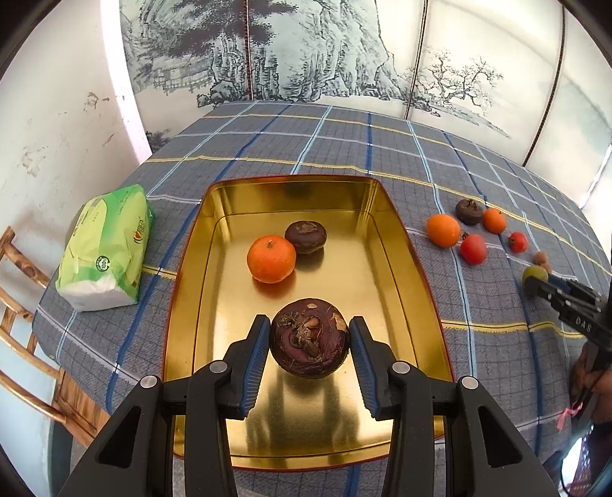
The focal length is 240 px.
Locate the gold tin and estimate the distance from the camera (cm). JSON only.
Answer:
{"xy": [190, 244], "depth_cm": 17.6}

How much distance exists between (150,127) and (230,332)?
96.3 centimetres

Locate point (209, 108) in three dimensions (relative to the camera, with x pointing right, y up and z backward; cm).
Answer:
(-32.9, 48.5, -67.1)

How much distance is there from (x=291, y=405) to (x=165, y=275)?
0.171 m

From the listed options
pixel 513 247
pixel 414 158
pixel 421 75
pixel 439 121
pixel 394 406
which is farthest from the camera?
pixel 439 121

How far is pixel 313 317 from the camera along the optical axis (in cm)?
10.9

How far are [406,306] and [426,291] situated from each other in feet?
0.127

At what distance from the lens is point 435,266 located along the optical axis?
225 millimetres

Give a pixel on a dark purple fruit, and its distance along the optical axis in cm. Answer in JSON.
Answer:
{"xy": [309, 339], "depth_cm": 10.2}

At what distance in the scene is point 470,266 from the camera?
22.6cm

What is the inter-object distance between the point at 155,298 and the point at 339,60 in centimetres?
71.7

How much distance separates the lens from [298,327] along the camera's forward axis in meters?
0.106

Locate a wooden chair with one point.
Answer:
[20,307]

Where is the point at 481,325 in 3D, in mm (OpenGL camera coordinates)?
(174, -73, -180)

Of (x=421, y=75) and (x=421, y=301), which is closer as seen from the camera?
(x=421, y=301)

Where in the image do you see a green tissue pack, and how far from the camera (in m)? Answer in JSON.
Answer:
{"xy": [106, 244], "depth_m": 0.168}

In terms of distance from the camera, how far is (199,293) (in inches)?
7.54

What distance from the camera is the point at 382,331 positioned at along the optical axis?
18.1 cm

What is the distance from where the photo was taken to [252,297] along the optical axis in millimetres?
199

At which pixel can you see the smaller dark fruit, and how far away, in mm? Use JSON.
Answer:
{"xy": [305, 236], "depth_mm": 213}

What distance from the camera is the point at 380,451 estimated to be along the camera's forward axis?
0.380ft

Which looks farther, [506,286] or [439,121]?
[439,121]
